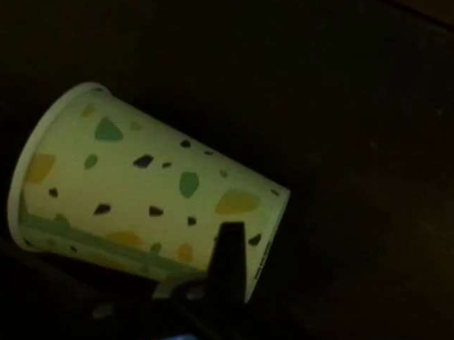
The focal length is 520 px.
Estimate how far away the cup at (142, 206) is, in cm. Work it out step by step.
Actual size ≈ 6.8 cm
Edge pixels: (119, 270), (172, 128)
Size in the image = √((172 - 119)² + (270 - 128)²) = 152 px
Depth = focal length × actual size / size in the image = 520 × 6.8 / 152 = 23.3 cm
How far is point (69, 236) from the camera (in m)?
0.229
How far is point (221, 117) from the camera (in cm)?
28.2
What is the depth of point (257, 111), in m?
0.276
